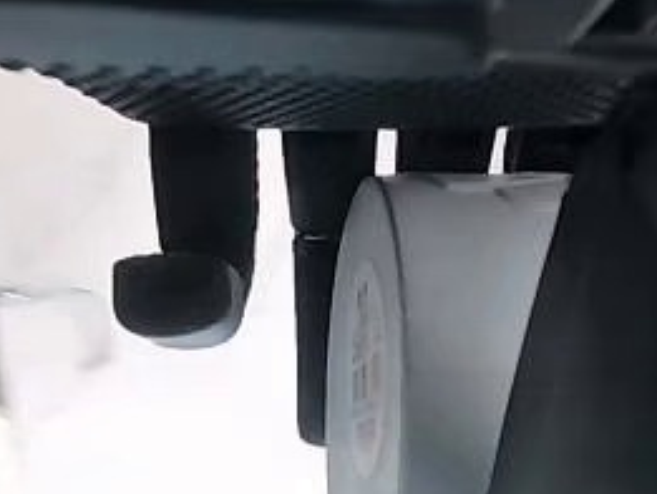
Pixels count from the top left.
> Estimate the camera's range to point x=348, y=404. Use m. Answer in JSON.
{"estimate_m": 0.104}
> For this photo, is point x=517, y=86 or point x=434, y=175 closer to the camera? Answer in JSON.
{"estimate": "point x=517, y=86"}
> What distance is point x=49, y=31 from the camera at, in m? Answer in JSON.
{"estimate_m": 0.056}
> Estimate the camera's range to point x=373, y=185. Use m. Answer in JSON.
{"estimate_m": 0.103}
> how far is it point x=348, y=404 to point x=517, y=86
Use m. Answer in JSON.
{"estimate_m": 0.050}
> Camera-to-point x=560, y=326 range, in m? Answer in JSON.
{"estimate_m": 0.058}
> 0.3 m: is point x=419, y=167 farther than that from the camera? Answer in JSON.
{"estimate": false}
